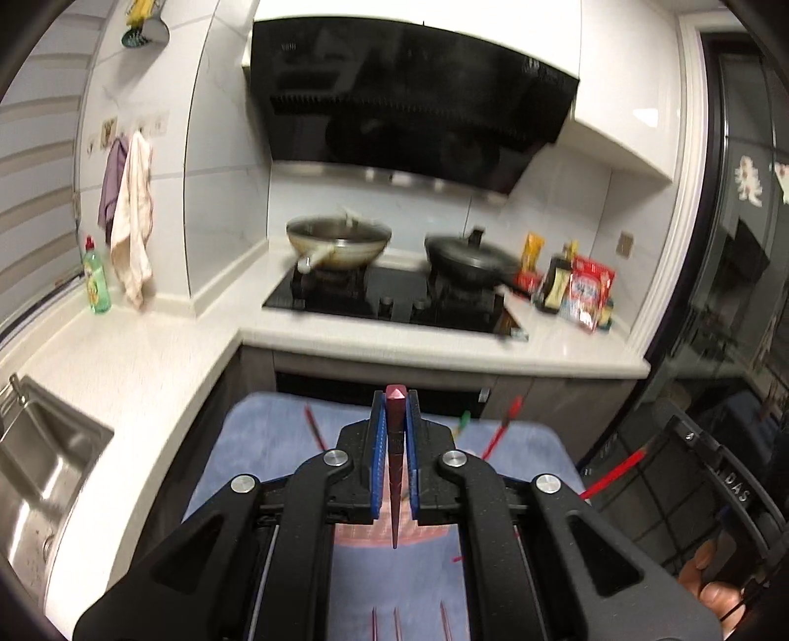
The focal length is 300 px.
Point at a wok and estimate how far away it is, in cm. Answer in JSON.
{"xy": [340, 242], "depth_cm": 77.7}
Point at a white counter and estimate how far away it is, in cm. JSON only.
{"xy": [543, 350], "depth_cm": 79.7}
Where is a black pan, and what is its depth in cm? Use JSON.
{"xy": [469, 257], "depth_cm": 82.1}
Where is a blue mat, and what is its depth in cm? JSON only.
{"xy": [257, 434], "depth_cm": 47.8}
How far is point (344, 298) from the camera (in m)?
0.876
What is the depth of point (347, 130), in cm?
83.4
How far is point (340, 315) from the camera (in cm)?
78.5
